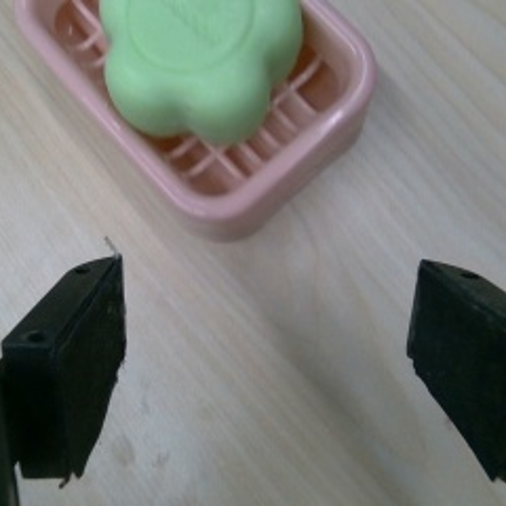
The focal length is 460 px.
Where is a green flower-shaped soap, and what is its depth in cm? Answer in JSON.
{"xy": [201, 60], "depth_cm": 13.4}
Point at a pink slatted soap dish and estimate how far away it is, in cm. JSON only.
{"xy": [283, 167], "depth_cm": 14.8}
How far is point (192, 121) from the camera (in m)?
0.143
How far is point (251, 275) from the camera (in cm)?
17.6
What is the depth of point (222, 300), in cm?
17.6
